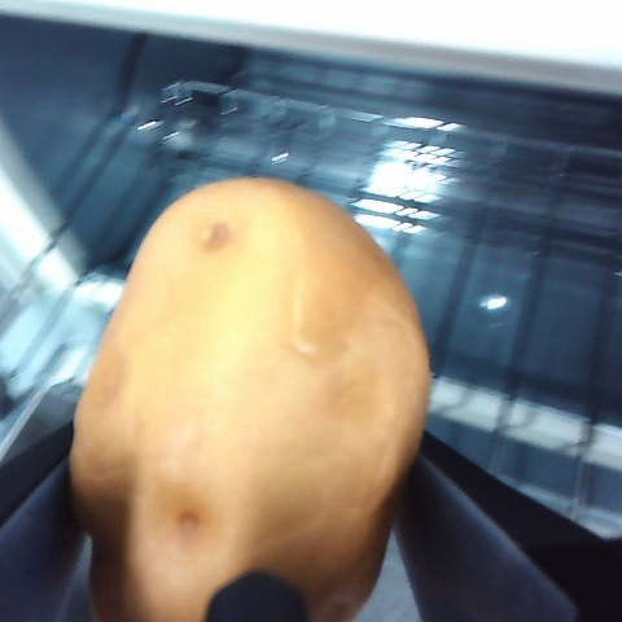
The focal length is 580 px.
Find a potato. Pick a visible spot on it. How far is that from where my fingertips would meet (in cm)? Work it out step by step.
Where the fingertips would meet: pixel (248, 422), depth ≈ 13.4 cm
Potato: pixel (252, 401), depth ≈ 7.8 cm
Forward = object depth − fingertip depth = 7.8 − 13.4 = -5.6 cm
Right of the fingertips ≈ 0.1 cm
Down from the fingertips ≈ -1.4 cm
Straight-line distance = √(forward² + right² + down²) = √((-5.6)² + 0.1² + (-1.4)²) = 5.8 cm
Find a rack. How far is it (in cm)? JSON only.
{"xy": [524, 196], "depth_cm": 26.7}
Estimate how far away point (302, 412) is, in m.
0.080
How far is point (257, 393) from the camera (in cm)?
7.9
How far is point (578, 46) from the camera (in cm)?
9.1
